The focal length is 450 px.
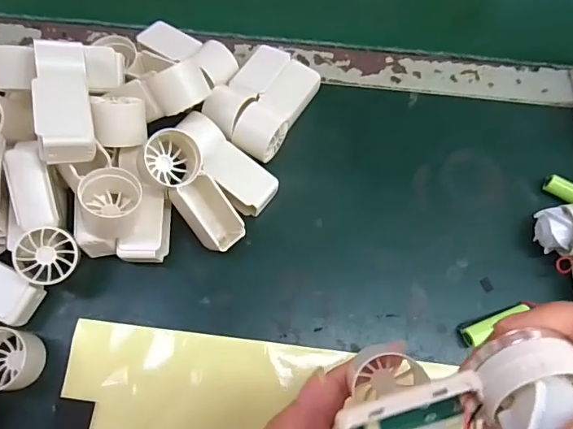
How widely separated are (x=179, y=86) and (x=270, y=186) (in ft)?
0.34

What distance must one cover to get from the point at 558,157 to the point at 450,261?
136 millimetres

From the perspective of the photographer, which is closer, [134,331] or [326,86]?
[134,331]

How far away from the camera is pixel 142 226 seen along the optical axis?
330 mm

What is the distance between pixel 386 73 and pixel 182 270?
0.834 ft

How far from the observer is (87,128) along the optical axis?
0.29m

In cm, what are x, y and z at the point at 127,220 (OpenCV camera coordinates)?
(-11.7, 0.4, 32.9)

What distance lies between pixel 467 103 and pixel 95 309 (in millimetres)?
353

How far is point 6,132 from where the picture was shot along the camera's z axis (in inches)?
12.80

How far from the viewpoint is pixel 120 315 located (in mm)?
331

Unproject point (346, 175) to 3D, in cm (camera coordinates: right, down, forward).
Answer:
(4.9, -3.2, 37.5)

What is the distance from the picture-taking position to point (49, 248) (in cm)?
30.1

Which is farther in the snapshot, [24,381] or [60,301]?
[60,301]

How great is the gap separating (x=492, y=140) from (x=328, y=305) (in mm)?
200

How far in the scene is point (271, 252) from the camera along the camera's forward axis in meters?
0.36

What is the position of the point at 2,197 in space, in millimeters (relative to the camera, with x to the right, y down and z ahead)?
(-193, -12, 302)

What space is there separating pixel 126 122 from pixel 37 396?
7.91 inches

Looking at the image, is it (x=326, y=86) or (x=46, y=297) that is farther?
(x=326, y=86)

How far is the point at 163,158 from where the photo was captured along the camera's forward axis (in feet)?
1.09

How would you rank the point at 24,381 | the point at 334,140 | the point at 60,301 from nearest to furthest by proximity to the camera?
the point at 24,381 → the point at 60,301 → the point at 334,140

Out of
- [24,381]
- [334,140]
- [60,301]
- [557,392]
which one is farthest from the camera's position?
[334,140]

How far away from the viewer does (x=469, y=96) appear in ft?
1.36

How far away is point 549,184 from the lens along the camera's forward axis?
369mm
